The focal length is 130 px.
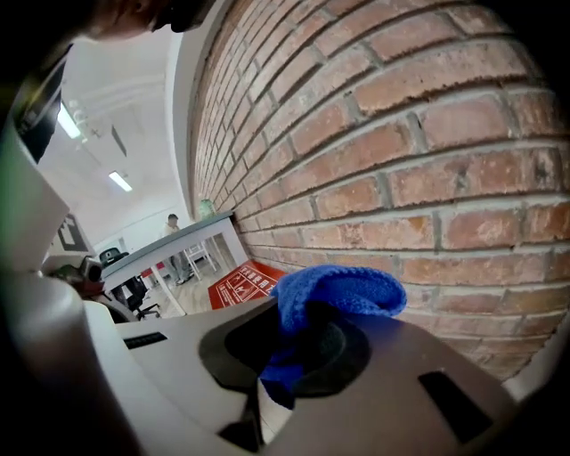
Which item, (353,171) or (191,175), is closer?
(353,171)

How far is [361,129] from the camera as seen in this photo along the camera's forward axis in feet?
0.460

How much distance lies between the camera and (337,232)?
0.758ft

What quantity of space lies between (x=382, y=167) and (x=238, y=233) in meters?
0.621

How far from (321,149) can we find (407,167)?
12.7cm

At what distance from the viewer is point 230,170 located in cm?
45.4

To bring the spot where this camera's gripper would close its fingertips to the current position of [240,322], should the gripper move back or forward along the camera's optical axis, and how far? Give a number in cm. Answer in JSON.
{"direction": "back", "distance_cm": 4.3}

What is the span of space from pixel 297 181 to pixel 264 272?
0.822ft

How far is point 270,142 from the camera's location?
10.37 inches

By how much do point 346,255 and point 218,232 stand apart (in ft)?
1.652

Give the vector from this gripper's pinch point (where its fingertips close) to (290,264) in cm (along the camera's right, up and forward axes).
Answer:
(1.6, -5.3, 28.0)

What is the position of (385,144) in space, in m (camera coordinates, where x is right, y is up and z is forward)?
(0.120, 0.103, 0.128)

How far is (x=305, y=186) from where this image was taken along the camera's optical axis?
24.3cm

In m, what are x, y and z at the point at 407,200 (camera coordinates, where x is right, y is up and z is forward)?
(0.149, 0.034, 0.133)

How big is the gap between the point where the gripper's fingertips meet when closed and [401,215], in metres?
0.174

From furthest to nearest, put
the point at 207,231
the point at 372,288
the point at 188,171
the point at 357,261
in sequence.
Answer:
1. the point at 188,171
2. the point at 207,231
3. the point at 357,261
4. the point at 372,288

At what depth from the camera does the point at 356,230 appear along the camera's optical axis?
0.201 metres

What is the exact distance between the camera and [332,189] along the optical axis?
8.16 inches

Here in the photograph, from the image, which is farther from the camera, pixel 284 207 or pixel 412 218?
pixel 284 207

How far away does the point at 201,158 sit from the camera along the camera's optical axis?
712 mm

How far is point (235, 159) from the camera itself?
400 mm

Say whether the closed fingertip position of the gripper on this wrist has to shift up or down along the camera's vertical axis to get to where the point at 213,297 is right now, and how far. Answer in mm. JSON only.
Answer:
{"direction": "down", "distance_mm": 146}

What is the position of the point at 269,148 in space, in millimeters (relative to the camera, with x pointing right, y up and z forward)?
(-40, 179, 273)

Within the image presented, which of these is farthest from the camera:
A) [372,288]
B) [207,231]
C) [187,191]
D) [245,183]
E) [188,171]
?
[187,191]

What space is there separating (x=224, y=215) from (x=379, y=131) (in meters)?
0.572

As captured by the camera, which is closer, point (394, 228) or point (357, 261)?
point (394, 228)

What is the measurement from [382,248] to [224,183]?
23.43 inches
